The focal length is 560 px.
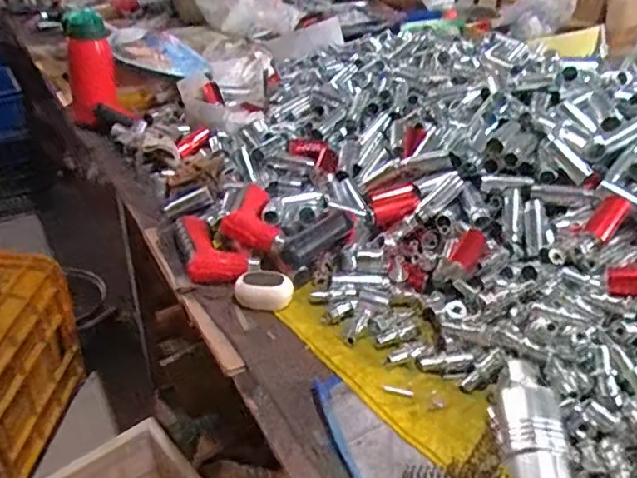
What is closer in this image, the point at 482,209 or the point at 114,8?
the point at 482,209

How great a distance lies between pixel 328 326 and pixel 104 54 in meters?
0.772

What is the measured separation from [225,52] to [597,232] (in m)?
0.942

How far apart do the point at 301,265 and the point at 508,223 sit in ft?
0.862

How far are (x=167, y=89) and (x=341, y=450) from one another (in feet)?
2.915

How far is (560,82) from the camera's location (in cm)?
76.7

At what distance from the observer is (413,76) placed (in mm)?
946

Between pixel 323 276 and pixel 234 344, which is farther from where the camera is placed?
pixel 323 276

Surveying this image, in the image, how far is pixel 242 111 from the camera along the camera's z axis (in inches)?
37.56

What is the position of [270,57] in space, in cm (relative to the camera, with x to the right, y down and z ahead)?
(-9.9, -37.7, 116.5)

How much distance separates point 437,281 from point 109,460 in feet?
1.752

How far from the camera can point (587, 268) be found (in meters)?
0.589

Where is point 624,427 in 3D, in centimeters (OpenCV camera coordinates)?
(25.9, 16.0, 47.6)

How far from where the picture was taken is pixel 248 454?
1.023 meters

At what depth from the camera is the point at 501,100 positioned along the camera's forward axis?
2.483ft

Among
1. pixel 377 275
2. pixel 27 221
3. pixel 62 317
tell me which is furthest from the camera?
pixel 27 221

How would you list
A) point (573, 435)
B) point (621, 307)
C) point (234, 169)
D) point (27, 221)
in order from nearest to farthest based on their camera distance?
1. point (573, 435)
2. point (621, 307)
3. point (234, 169)
4. point (27, 221)

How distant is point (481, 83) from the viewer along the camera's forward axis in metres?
0.834

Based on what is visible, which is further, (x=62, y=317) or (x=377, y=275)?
(x=62, y=317)

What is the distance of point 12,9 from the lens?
1.733 metres

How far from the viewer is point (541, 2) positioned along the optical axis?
1504mm

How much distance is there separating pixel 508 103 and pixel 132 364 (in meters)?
1.100

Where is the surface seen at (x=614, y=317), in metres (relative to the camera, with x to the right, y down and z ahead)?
(0.280, 0.074, 0.530)
